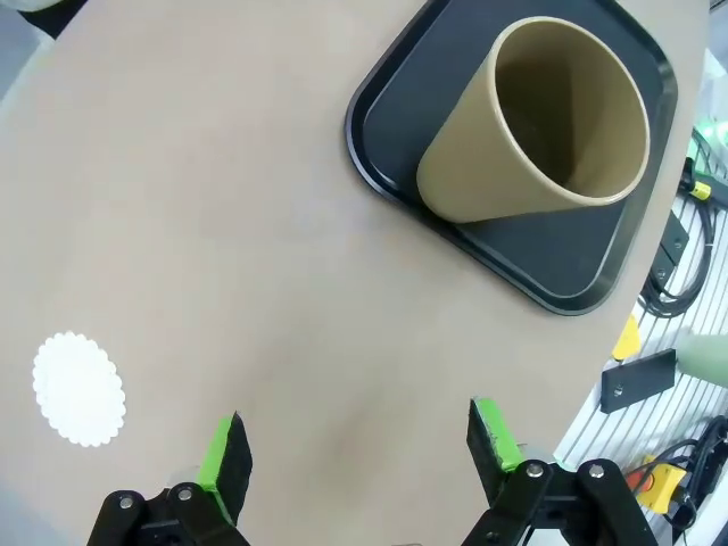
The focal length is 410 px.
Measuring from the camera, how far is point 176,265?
0.913ft

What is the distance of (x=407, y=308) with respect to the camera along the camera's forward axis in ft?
0.988

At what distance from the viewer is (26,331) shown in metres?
0.260

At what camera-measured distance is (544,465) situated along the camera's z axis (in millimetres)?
97

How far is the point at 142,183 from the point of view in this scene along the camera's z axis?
27.4cm

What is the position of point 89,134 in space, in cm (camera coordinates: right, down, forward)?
(-22.2, -11.7, 26.6)

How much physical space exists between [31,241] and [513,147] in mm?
352

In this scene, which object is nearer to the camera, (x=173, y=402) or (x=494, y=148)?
(x=494, y=148)

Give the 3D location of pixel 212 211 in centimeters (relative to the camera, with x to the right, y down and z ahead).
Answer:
(-11.0, -5.0, 28.1)

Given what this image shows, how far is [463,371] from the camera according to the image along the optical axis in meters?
0.308

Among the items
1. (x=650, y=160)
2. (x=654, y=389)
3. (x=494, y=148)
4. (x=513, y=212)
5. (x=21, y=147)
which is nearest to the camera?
(x=494, y=148)

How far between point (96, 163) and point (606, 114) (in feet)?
1.144

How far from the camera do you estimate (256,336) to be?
287 millimetres

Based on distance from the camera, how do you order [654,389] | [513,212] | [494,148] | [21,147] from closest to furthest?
[494,148], [513,212], [21,147], [654,389]

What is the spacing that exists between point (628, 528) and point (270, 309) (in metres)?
0.256

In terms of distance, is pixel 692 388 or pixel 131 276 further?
pixel 692 388

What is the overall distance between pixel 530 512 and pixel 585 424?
498 mm

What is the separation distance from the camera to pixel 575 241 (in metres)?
0.317

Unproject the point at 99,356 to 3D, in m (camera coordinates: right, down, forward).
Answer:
(-0.205, 0.059, 0.270)

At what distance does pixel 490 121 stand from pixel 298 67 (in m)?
0.202

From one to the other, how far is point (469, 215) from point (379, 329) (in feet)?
0.344

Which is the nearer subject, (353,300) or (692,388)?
(353,300)

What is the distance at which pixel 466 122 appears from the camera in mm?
171
